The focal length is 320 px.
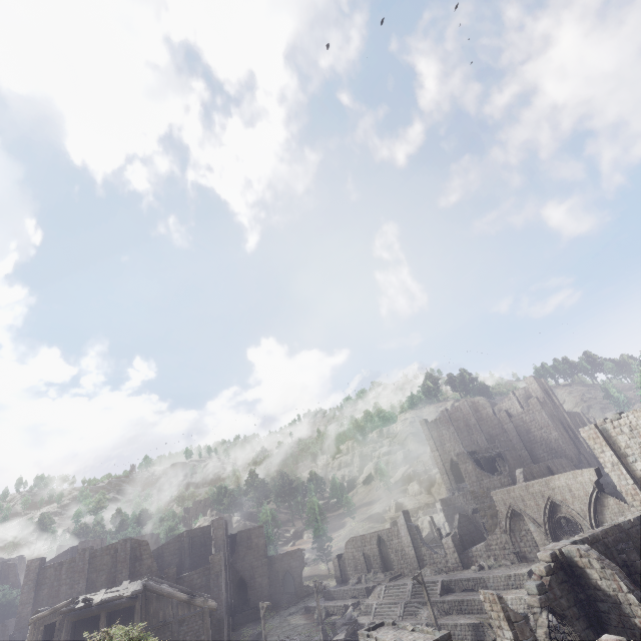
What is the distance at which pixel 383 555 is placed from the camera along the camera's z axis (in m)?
41.3

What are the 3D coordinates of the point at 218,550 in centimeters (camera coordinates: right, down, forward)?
(-1330, 3008, 4194)

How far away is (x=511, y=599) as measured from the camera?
25.1 m

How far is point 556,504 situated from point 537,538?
154 inches

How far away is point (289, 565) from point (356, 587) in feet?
51.2

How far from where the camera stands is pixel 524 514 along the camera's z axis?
97.5 ft

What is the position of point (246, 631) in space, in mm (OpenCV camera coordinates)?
(-9080, 38358, 39531)

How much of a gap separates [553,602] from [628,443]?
532 inches

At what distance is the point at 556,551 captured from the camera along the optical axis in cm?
1831

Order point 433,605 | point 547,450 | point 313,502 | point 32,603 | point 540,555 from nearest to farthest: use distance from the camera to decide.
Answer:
point 540,555 → point 433,605 → point 32,603 → point 547,450 → point 313,502

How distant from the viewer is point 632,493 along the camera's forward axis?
22.9 meters

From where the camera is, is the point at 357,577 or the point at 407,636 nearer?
the point at 407,636

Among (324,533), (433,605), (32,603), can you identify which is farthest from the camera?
(324,533)

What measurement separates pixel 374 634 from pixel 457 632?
13501 millimetres

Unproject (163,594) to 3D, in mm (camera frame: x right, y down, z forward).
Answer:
(-13358, 23344, 27312)

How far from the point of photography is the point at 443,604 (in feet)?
94.8

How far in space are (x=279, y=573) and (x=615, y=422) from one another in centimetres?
4970

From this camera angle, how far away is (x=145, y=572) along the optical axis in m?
36.8

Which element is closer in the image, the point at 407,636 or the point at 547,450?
the point at 407,636

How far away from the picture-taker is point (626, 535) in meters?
20.4

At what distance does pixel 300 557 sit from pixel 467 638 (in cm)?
3244

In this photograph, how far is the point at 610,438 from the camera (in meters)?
24.3

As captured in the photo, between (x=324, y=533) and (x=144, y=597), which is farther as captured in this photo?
(x=324, y=533)
